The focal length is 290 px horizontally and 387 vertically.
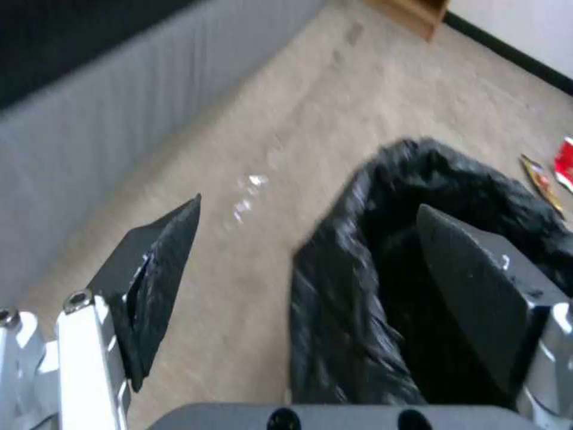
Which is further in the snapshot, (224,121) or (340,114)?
(340,114)

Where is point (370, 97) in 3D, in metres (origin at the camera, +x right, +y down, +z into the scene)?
(0.256, -0.269, 0.896)

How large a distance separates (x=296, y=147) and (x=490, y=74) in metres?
1.145

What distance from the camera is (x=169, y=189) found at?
52.3 cm

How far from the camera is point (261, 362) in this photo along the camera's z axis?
0.420 metres

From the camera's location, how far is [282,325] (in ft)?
1.498

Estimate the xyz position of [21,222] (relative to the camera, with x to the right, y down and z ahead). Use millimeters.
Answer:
(-312, 8, 337)

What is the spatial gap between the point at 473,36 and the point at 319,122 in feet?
4.044

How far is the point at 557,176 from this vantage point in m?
0.946

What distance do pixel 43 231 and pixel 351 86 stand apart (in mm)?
795

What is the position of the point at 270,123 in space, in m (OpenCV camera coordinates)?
(-0.039, -0.161, 0.699)

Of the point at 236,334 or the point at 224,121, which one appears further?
the point at 224,121

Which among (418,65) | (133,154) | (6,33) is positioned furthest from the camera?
(418,65)

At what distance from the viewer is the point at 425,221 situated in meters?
0.129

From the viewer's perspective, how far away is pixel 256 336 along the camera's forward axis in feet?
1.435

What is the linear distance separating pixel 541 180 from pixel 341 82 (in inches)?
26.20

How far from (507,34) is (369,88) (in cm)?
102.6

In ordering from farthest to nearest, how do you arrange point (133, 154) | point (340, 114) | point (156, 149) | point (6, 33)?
point (340, 114), point (156, 149), point (133, 154), point (6, 33)

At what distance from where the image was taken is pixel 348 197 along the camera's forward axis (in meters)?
0.217

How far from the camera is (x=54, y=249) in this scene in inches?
15.90

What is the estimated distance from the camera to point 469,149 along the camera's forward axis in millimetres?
905

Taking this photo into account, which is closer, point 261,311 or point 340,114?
point 261,311

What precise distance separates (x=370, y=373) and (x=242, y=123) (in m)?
0.584
